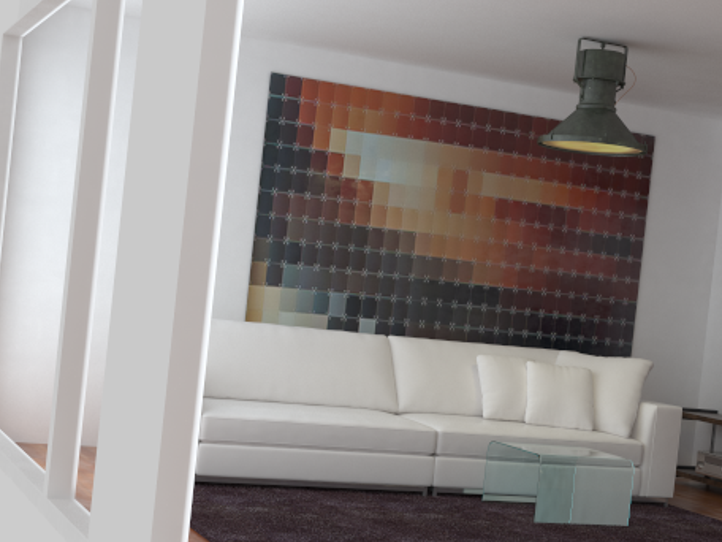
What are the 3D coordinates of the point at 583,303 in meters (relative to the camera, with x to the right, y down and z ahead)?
(1.49, 0.22, 9.40)

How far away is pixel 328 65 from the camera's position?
8.67m

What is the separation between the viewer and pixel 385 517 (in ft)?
21.6

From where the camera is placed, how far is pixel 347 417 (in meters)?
7.32

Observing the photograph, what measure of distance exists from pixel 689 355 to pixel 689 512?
2.07 meters

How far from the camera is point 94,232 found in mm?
5368

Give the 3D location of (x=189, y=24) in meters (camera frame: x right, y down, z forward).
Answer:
(-0.49, -0.70, 4.05)

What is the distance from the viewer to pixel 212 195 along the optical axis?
3.92 metres

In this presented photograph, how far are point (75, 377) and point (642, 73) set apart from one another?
4.29 meters

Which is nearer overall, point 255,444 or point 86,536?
point 86,536

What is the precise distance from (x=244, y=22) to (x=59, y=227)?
158 centimetres

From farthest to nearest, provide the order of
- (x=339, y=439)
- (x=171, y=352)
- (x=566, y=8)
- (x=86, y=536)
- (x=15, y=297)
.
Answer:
(x=15, y=297)
(x=339, y=439)
(x=566, y=8)
(x=86, y=536)
(x=171, y=352)

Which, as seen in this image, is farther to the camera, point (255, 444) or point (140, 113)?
point (255, 444)

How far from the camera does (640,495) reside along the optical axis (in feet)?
26.1

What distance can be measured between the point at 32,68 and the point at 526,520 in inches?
147

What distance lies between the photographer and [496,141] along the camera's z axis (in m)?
9.12

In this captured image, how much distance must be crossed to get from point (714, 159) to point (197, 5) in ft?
21.3

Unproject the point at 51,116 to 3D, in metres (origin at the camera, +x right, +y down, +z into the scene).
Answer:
(-1.76, -0.88, 8.04)

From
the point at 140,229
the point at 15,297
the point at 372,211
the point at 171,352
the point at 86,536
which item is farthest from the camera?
the point at 372,211

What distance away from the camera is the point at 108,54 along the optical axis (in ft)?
17.6

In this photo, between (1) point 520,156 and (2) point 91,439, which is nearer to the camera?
(2) point 91,439

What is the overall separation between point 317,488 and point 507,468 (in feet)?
3.40

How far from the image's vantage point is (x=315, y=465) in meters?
7.17
